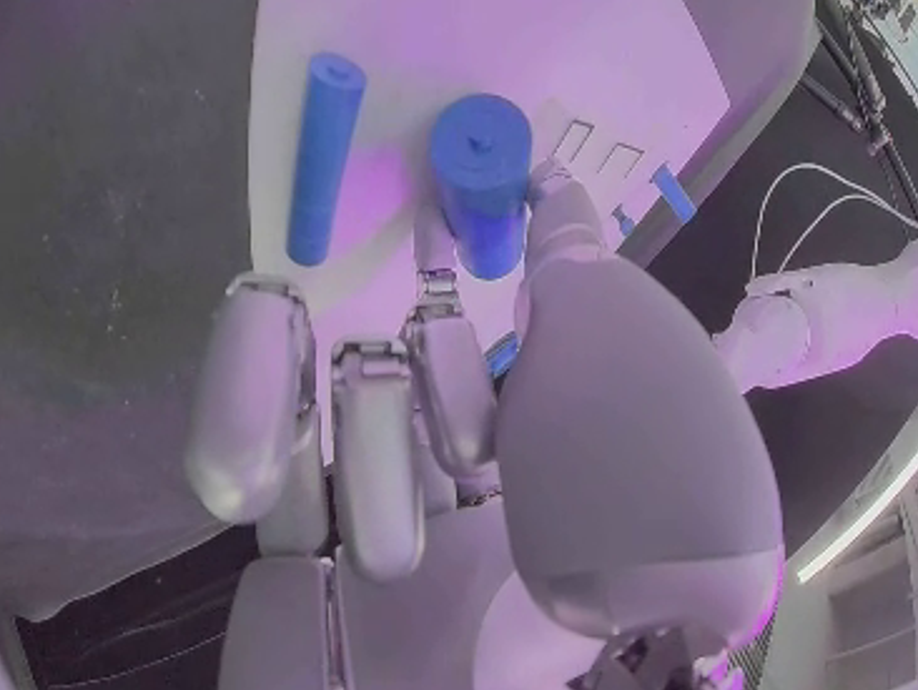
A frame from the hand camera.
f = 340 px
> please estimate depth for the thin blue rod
The depth is 71 mm.
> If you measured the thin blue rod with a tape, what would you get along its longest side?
48 mm.
